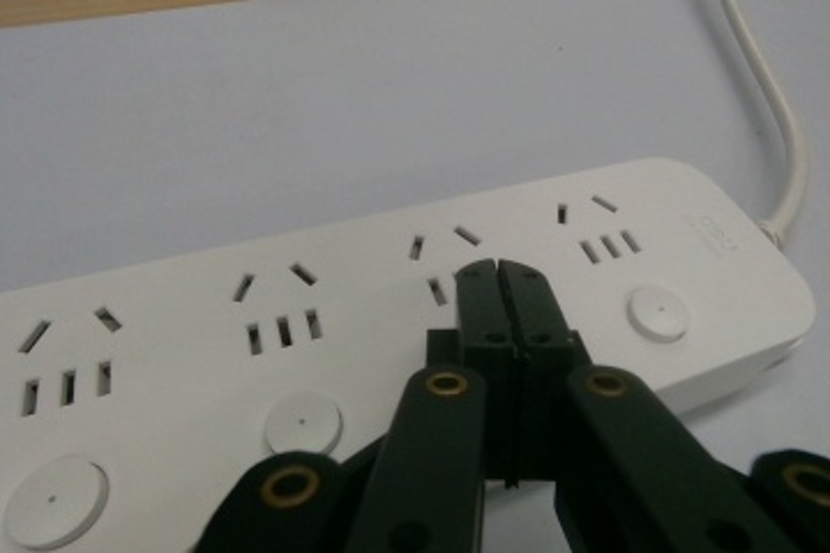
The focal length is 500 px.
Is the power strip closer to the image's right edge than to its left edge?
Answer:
no
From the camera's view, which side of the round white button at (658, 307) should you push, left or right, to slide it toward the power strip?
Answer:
right
